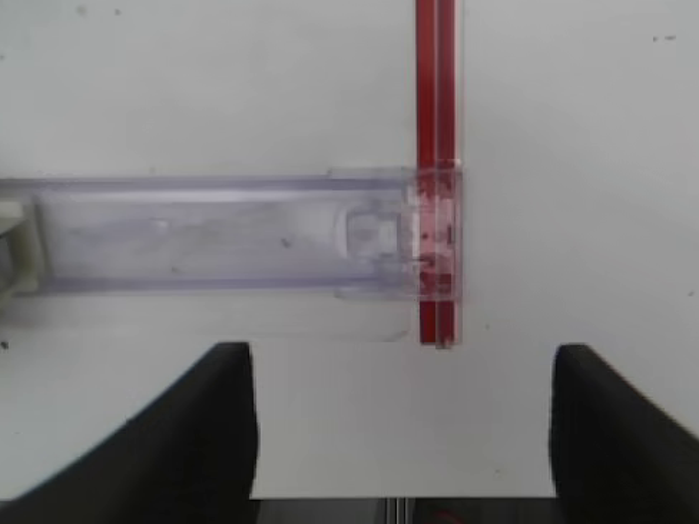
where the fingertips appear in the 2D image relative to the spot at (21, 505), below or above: above
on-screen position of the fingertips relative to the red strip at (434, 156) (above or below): below
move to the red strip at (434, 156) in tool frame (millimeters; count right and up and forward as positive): [9, 17, 82]
